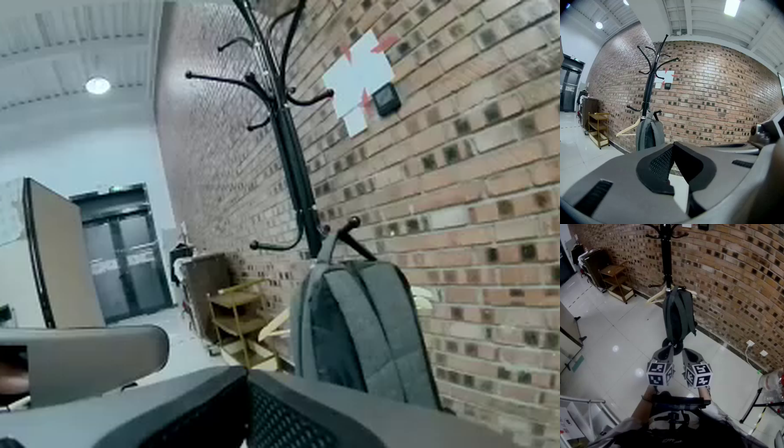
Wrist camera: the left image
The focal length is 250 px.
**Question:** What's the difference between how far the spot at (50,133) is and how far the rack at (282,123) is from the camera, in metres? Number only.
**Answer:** 3.64

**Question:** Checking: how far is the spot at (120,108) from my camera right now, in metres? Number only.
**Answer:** 4.93

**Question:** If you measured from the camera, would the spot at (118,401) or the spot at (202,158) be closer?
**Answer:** spot at (118,401)

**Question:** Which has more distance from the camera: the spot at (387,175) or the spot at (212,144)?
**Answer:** spot at (212,144)

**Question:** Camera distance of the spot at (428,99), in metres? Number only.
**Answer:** 0.67

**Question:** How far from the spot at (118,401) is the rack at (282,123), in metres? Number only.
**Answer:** 0.57

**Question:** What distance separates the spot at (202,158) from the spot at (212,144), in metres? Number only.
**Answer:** 0.40

